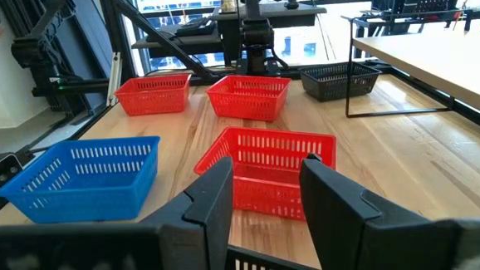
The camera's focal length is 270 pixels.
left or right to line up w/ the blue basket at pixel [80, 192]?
left
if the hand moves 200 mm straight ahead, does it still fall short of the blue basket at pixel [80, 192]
no
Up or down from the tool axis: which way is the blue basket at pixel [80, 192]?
down
